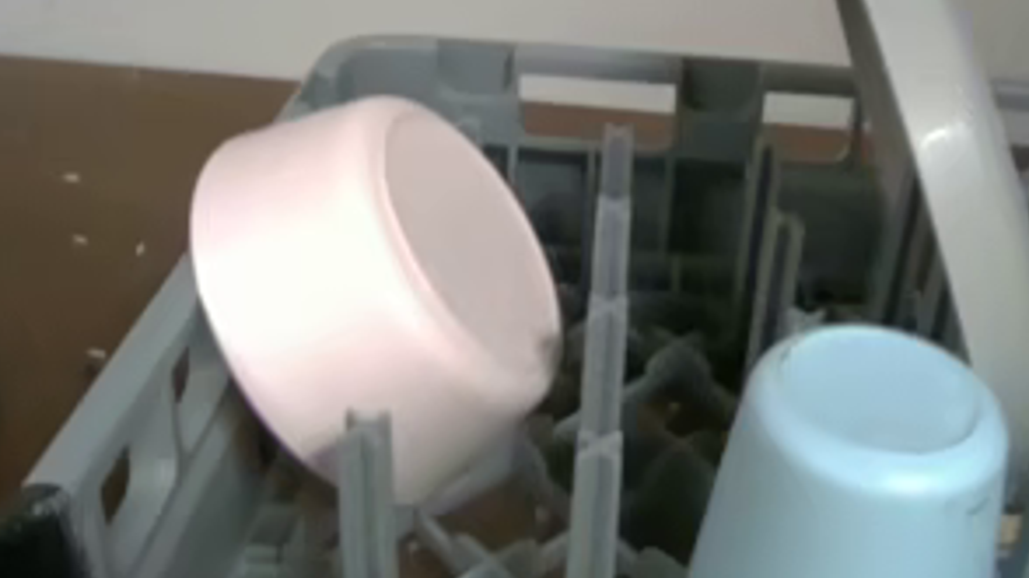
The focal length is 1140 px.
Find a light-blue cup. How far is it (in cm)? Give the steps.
Pixel: (852, 523)
Endpoints: (702, 530), (993, 571)
Span in pixels = sqrt((993 - 702)**2 + (571 - 530)**2) = 294 px
True span ~ 6.4 cm
Depth = focal length * true span / span in pixels = 1140 * 6.4 / 294 = 24.8 cm
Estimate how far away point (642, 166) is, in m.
0.460
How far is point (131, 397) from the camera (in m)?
0.248
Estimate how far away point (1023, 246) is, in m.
0.262
